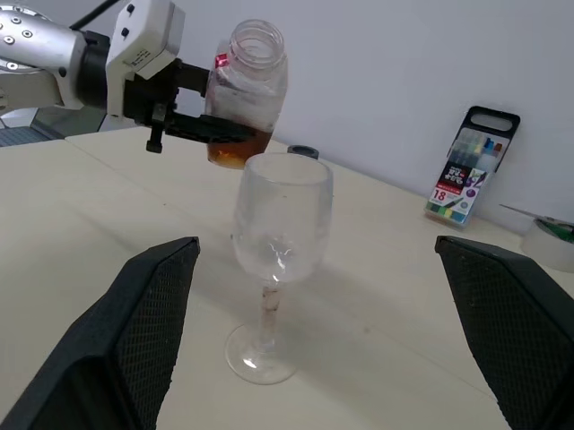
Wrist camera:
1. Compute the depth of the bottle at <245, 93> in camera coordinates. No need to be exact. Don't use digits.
two hundred fifty-seven millimetres
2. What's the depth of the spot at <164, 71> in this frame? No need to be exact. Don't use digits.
two hundred forty-nine millimetres
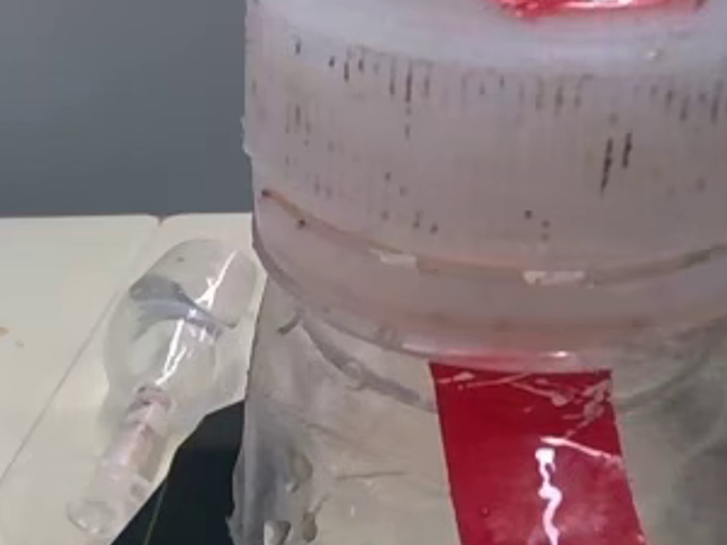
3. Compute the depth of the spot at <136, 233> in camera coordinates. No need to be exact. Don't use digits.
six hundred seventeen millimetres
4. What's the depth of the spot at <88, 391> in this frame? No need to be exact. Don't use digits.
four hundred sixty-three millimetres
